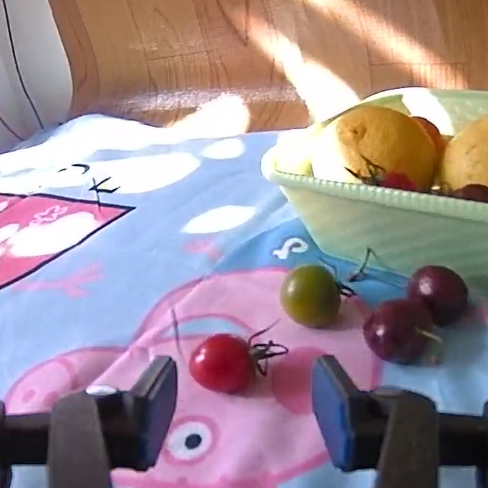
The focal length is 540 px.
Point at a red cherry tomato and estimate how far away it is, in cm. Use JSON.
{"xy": [223, 362], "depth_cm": 20.8}
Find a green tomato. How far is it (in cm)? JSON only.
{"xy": [311, 294], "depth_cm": 23.0}
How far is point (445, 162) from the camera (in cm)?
26.1
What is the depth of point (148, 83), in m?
0.611
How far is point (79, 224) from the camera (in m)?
0.399
